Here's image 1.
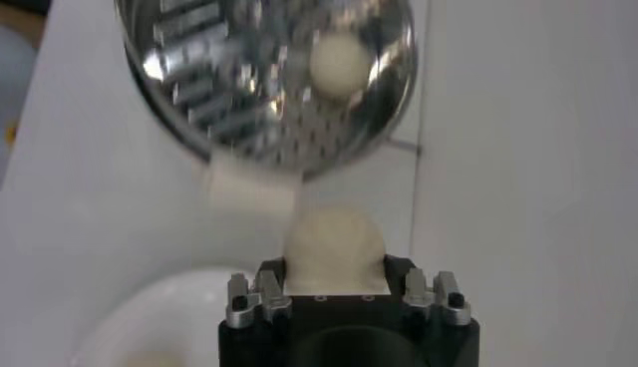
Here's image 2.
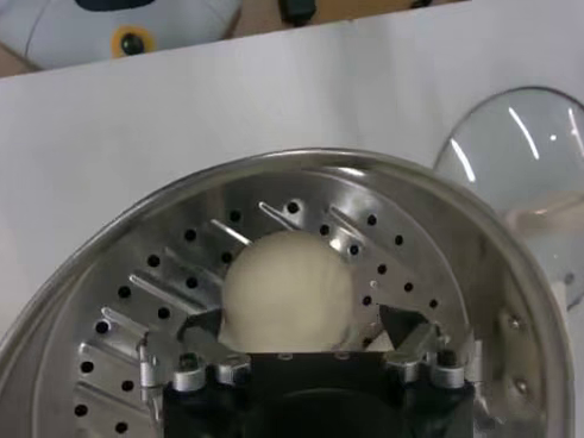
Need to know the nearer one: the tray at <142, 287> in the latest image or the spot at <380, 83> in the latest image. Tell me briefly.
Should be the tray at <142, 287> in the latest image.

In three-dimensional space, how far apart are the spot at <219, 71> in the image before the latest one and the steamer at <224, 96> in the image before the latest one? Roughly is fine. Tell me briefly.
Roughly 3 cm in a straight line.

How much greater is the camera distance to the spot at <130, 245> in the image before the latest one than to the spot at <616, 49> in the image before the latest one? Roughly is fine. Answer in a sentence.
My estimate is 7 cm.

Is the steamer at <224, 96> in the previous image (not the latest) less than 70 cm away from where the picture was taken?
Yes.

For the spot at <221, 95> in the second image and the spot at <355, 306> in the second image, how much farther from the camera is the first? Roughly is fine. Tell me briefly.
Close to 11 cm.

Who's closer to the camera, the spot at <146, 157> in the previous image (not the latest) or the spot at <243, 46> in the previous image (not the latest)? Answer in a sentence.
It's the spot at <243, 46> in the previous image (not the latest).

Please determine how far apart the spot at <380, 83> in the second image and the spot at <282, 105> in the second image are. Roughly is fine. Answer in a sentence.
I'd say 11 cm.

